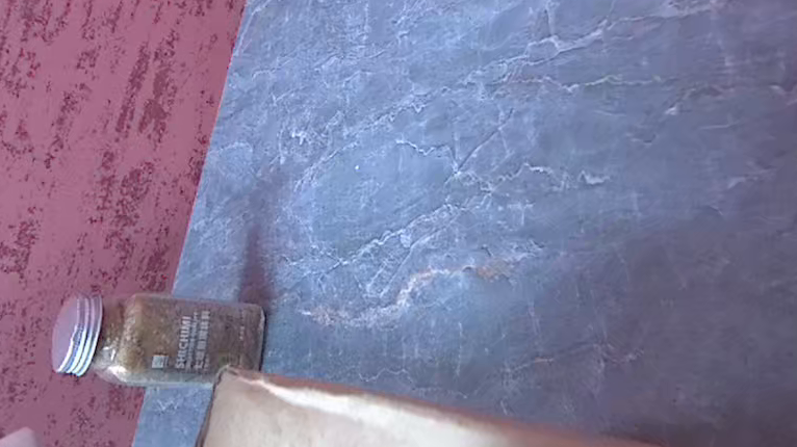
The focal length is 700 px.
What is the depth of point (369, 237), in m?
0.407
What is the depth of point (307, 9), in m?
0.536
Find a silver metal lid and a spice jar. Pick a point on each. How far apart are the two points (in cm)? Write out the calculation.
Silver metal lid: pixel (75, 337), depth: about 39.0 cm
Spice jar: pixel (144, 341), depth: about 41.1 cm
Difference across the image: about 3.1 cm
Depth difference = 41.1 - 39.0 = 2.1 cm
Straight-line distance = sqrt(difference across the image^2 + depth difference^2) = sqrt(3.1^2 + 2.1^2) = 3.7 cm
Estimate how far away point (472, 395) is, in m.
0.319
